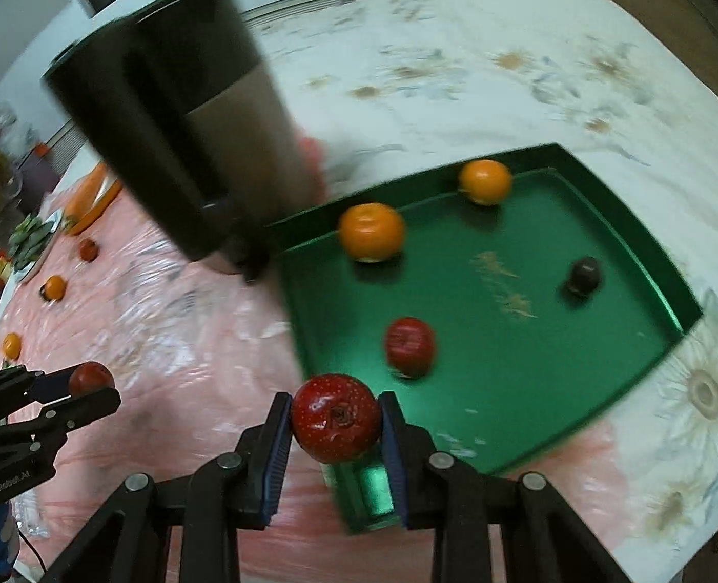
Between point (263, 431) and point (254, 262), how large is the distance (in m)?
0.19

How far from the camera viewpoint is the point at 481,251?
0.755 feet

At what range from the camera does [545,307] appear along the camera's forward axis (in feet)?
0.64

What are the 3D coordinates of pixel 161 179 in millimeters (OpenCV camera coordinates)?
(-91, -55, 120)

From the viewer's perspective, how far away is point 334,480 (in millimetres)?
139

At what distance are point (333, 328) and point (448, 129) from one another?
25.6 centimetres

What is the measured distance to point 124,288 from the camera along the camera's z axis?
274 millimetres

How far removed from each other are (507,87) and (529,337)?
15.45 inches

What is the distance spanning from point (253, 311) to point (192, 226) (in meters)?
0.10

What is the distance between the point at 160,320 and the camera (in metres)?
0.24

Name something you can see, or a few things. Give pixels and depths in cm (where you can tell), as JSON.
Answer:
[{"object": "floral white cloth", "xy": [548, 78]}, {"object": "dark fruit", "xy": [585, 276], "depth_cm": 18.0}, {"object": "red fruit", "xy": [408, 346], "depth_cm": 16.8}, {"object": "green tray", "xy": [645, 246]}]

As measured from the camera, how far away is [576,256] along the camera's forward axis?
214 millimetres

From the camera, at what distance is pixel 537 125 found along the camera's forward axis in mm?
300

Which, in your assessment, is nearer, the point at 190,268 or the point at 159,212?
the point at 159,212

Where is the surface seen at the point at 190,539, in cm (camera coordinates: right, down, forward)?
(-3.4, 5.1, 4.3)

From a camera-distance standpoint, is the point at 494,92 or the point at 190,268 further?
the point at 494,92

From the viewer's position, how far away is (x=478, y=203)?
0.811 feet

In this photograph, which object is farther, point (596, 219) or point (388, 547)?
point (596, 219)
